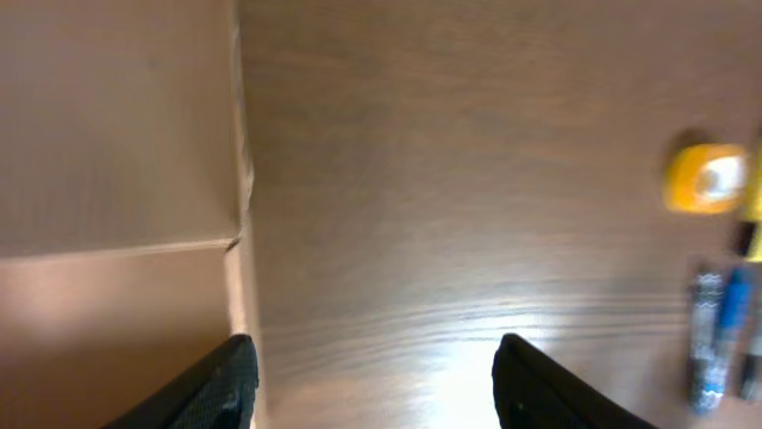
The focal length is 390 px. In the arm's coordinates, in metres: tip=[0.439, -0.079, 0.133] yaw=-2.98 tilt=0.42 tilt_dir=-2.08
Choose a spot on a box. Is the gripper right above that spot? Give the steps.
Box: pixel (127, 292)
Going straight down, the gripper lands at: (317, 240)
Gap right in the image ≈ -0.103 m
Gap up in the image ≈ -0.025 m
Image right, in the arm's axes = (cos(yaw), sin(yaw)) = (cos(-2.98), sin(-2.98)) = (-0.987, -0.161)
Image up, in the arm's axes = (-sin(yaw), cos(yaw)) = (0.161, -0.987)
Move = gap right × image right + gap up × image up = -0.103 × (-0.987, -0.161) + (-0.025) × (0.161, -0.987) = (0.098, 0.041) m
Goal = tip + move = (0.439, -0.079) + (0.098, 0.041) = (0.537, -0.038) m
Distance to move = √(0.098² + 0.041²) = 0.106 m
Lined up (within 0.02 m)? 0.106 ≥ 0.02, so no
